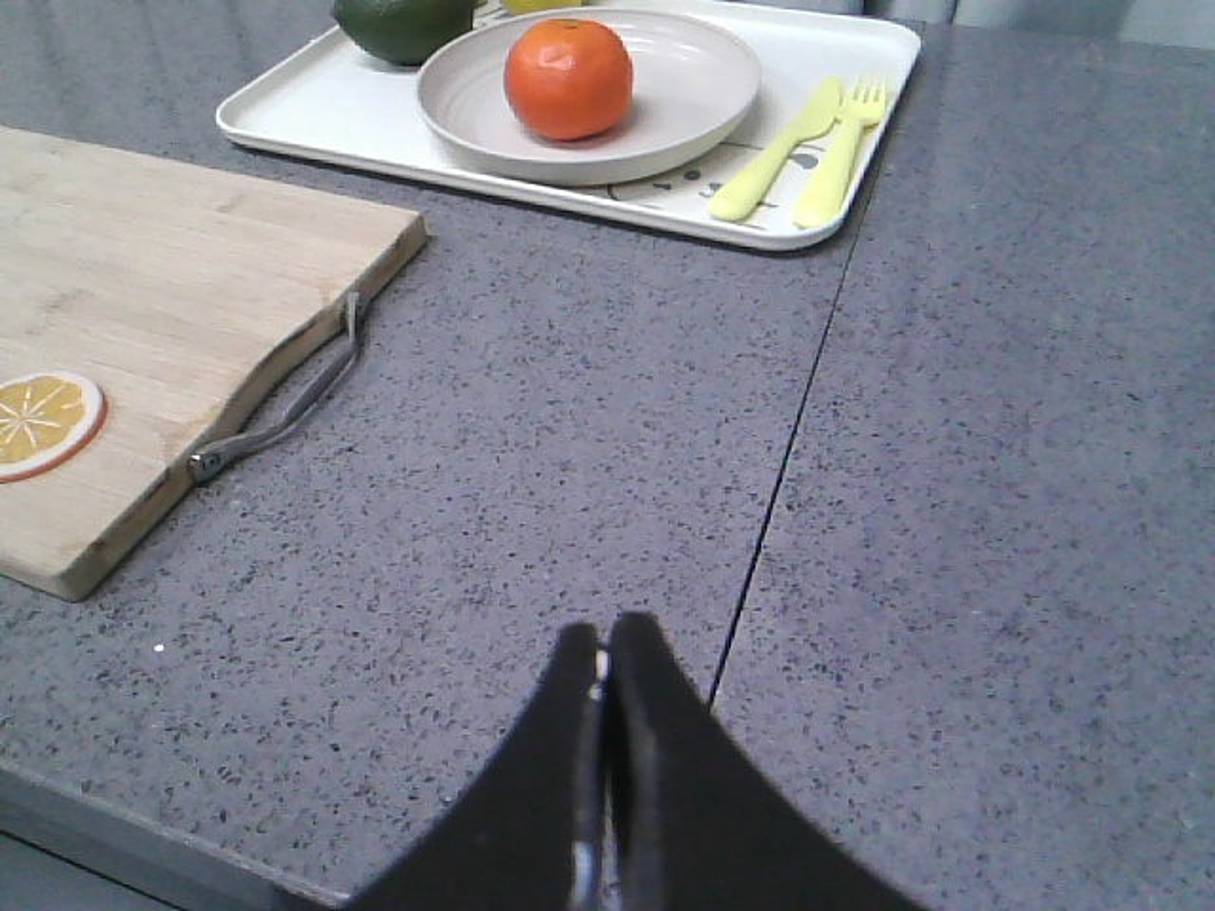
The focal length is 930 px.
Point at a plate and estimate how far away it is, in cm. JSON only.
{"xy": [693, 67], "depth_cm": 59.4}
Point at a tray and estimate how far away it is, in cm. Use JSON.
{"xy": [335, 105], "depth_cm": 58.7}
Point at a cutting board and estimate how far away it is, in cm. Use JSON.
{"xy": [175, 283], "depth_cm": 43.3}
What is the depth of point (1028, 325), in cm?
41.8
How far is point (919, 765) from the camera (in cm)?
27.7
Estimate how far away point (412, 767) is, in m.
0.28
